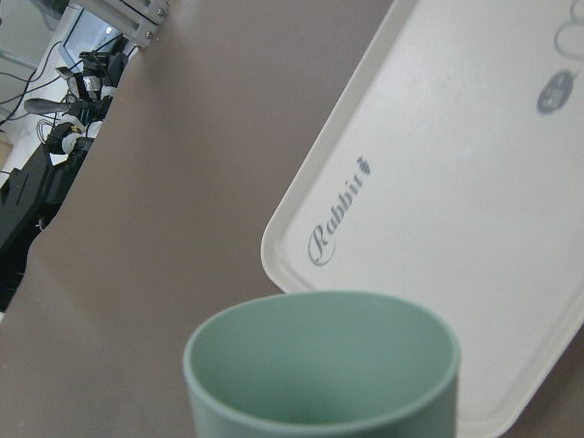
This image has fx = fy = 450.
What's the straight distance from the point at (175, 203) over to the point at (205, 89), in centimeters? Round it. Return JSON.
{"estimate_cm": 13}
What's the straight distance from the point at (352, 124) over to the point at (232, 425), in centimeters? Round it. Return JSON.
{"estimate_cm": 29}
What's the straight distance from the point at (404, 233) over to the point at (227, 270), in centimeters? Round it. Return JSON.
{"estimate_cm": 17}
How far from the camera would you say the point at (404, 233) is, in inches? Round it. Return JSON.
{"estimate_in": 12}
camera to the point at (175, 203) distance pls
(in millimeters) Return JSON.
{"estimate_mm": 481}
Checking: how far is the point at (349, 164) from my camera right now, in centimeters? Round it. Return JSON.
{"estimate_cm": 36}
